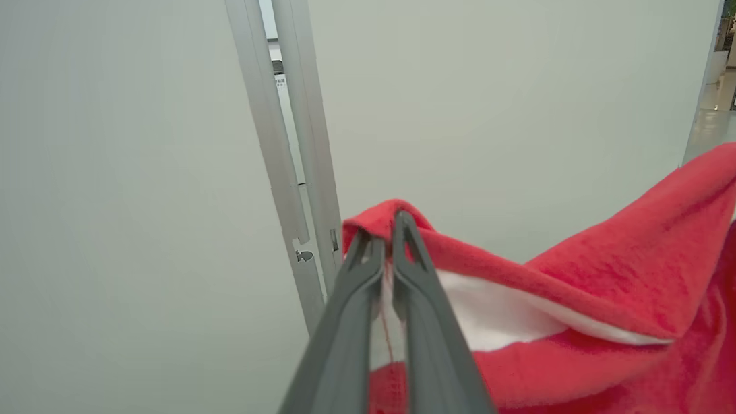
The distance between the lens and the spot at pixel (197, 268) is 15.5 inches.
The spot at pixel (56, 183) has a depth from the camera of 12.4 inches.
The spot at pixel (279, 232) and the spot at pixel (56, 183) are 8.8 inches apart.
